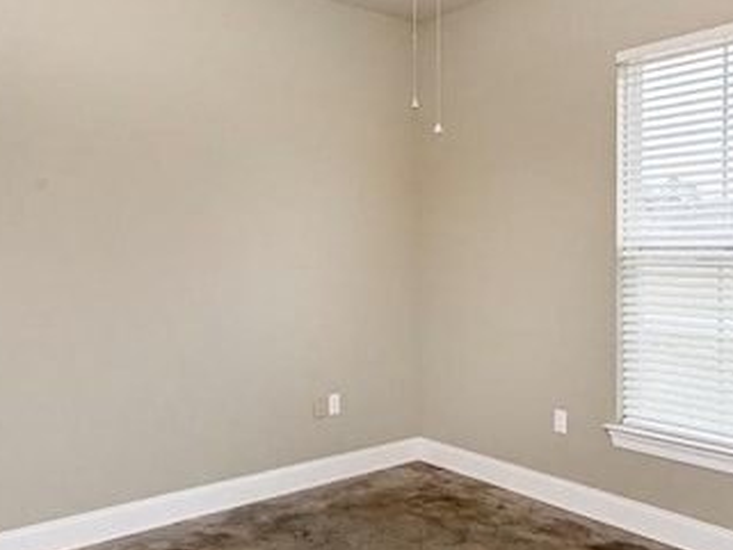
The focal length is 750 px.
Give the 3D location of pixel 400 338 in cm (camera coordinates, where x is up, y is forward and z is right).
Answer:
(-40, 480, 22)

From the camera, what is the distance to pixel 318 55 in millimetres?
4374

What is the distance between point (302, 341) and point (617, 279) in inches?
69.4

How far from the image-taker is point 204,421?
12.9 feet

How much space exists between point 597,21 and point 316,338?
90.5 inches

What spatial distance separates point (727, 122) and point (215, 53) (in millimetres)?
2520

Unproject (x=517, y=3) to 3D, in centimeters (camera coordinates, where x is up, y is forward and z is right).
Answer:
(153, 416, 85)

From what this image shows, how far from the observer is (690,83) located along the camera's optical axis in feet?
11.1

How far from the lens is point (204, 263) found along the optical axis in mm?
3922

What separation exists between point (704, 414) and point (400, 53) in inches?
110

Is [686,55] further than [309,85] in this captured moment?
No

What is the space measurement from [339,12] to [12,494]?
3.11 metres

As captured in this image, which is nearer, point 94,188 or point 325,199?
point 94,188

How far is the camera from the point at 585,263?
3.87 m

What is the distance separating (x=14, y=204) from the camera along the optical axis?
328 cm

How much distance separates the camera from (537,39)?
4.06 m

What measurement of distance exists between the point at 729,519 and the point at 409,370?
208 cm

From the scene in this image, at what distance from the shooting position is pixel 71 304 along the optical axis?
3468 mm

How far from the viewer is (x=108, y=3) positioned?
3.55 meters

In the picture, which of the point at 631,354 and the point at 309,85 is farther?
the point at 309,85

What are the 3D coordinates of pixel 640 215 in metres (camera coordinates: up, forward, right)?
(0.29, 3.63, 1.33)
